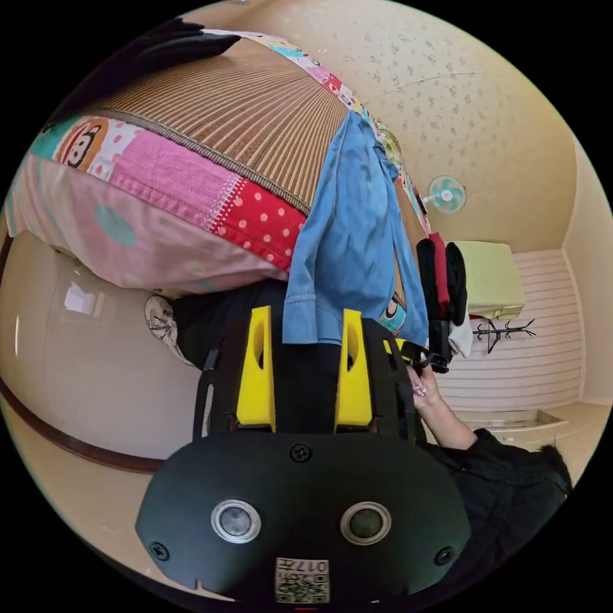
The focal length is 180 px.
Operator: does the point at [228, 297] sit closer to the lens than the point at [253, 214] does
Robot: no
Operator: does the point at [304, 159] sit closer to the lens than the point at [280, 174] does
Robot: no
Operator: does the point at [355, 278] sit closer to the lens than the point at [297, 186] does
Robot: no
